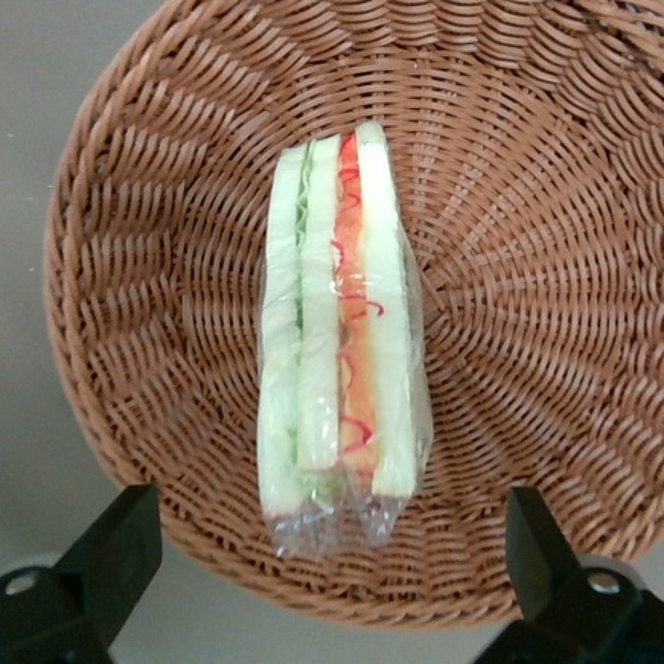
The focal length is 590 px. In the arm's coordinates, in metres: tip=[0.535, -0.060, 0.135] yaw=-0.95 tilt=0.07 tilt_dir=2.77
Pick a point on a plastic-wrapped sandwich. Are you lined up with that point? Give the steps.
Plastic-wrapped sandwich: at (341, 329)
Where the gripper would land: (342, 477)
Offset right in the picture ≈ -0.003 m
Offset up in the picture ≈ 0.038 m
Picture right, in the arm's axes = (cos(yaw), sin(yaw)) = (cos(-0.95), sin(-0.95)) = (0.582, -0.813)
Picture up, in the arm's axes = (-sin(yaw), cos(yaw)) = (0.813, 0.582)
Move = offset right × picture right + offset up × picture up = -0.003 × (0.582, -0.813) + 0.038 × (0.813, 0.582) = (0.029, 0.025) m
Target = tip + move = (0.535, -0.060) + (0.029, 0.025) = (0.564, -0.035) m
Distance to move = √(0.029² + 0.025²) = 0.038 m
Lined up (within 0.02 m)? 0.038 ≥ 0.02, so no
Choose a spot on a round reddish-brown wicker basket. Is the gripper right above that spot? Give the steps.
Round reddish-brown wicker basket: at (620, 238)
Where the gripper would land: (342, 477)
Offset right in the picture ≈ 0.113 m
Offset up in the picture ≈ 0.060 m
Picture right, in the arm's axes = (cos(yaw), sin(yaw)) = (cos(-0.95), sin(-0.95)) = (0.582, -0.813)
Picture up, in the arm's axes = (-sin(yaw), cos(yaw)) = (0.813, 0.582)
Move = offset right × picture right + offset up × picture up = 0.113 × (0.582, -0.813) + 0.060 × (0.813, 0.582) = (0.115, -0.057) m
Target = tip + move = (0.535, -0.060) + (0.115, -0.057) = (0.650, -0.117) m
Distance to move = √(0.115² + (-0.057)²) = 0.128 m
Lined up (within 0.02 m)? 0.128 ≥ 0.02, so no
